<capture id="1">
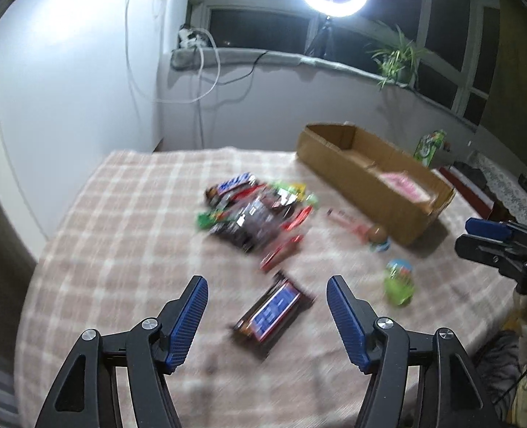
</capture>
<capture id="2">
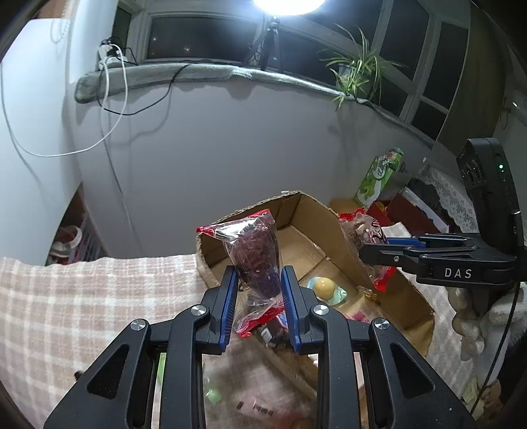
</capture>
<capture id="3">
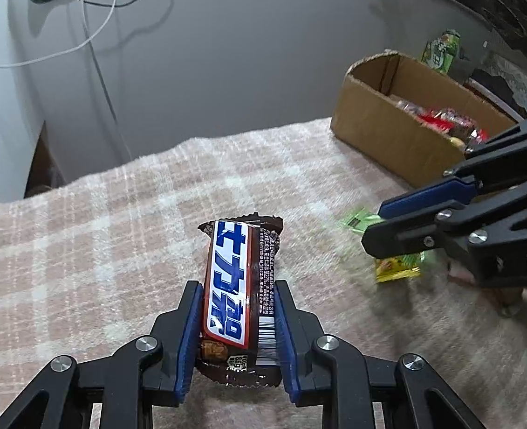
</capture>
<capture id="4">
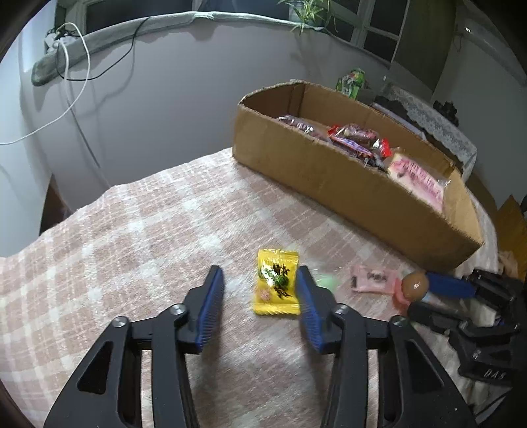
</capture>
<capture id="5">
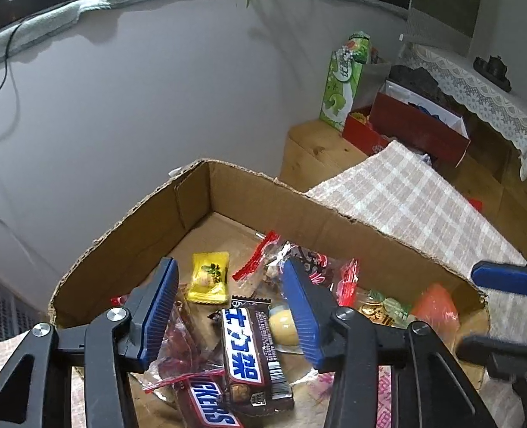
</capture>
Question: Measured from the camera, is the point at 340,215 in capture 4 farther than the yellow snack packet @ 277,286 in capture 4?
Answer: yes

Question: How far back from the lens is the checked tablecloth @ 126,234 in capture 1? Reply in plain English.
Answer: In camera coordinates, the checked tablecloth @ 126,234 in capture 1 has a depth of 217 millimetres.

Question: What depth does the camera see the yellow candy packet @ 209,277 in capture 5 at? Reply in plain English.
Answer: Along the camera's viewing axis, the yellow candy packet @ 209,277 in capture 5 is 183 millimetres out.

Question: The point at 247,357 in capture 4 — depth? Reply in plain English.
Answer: The photo places the point at 247,357 in capture 4 at a depth of 96 millimetres.

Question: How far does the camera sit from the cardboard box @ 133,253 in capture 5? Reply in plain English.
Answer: Looking through the camera, the cardboard box @ 133,253 in capture 5 is about 169 millimetres away.

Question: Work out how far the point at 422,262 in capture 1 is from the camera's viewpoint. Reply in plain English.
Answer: The camera depth at the point at 422,262 in capture 1 is 230 millimetres.

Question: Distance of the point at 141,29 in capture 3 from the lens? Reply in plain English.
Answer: By my estimate, the point at 141,29 in capture 3 is 425 millimetres from the camera.

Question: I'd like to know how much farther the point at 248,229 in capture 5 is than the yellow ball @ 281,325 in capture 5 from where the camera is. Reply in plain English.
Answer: From the camera, the point at 248,229 in capture 5 is more distant than the yellow ball @ 281,325 in capture 5 by 64 millimetres.

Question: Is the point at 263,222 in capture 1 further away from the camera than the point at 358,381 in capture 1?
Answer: yes

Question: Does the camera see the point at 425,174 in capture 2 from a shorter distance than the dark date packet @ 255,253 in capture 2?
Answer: no

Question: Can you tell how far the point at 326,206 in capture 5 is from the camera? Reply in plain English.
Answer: From the lens, the point at 326,206 in capture 5 is about 179 millimetres away.

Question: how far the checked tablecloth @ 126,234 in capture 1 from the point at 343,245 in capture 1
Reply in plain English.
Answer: Between the checked tablecloth @ 126,234 in capture 1 and the point at 343,245 in capture 1, the distance is 247 millimetres.

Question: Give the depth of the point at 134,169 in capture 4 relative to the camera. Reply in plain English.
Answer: The distance between the camera and the point at 134,169 in capture 4 comes out to 516 millimetres.

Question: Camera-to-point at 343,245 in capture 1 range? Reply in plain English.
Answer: The point at 343,245 in capture 1 sits 244 millimetres from the camera.

